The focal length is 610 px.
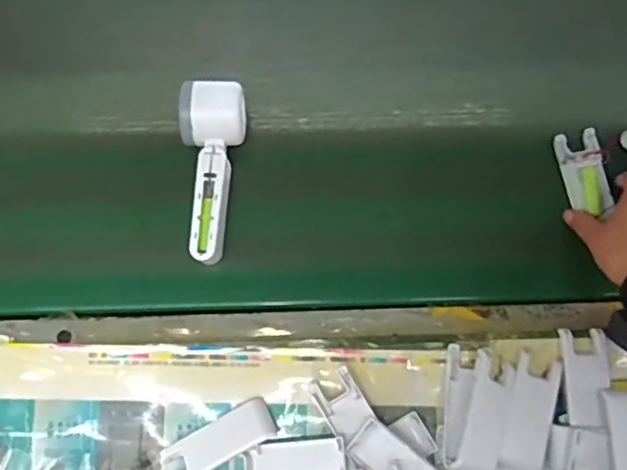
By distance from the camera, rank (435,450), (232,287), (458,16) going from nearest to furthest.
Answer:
(435,450) → (232,287) → (458,16)

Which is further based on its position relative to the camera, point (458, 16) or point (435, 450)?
point (458, 16)

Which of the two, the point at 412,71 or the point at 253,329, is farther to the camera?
the point at 412,71

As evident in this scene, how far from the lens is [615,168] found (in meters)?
0.585

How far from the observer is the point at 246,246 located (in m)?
0.601

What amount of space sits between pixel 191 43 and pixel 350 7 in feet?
0.540

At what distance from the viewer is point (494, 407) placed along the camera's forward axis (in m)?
0.514

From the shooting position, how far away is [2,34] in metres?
0.651

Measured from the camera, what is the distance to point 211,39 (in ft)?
2.057

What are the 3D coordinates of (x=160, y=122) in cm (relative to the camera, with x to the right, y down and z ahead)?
(-15.4, -11.3, 63.3)

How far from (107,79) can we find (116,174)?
102mm

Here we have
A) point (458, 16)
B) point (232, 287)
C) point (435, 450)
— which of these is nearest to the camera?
point (435, 450)

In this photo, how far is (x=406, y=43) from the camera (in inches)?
25.20

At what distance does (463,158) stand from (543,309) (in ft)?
0.554

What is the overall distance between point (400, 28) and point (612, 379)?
1.313 feet

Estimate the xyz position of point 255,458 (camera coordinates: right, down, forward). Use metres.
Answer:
(-0.049, 0.192, 0.516)

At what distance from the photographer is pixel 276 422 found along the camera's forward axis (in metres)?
0.538

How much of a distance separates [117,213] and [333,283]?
223 millimetres

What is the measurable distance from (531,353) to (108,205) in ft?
1.400

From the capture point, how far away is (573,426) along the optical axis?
50.8 cm

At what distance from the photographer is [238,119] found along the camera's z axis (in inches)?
22.69

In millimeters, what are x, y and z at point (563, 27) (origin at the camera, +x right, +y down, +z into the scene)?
(265, -218, 656)
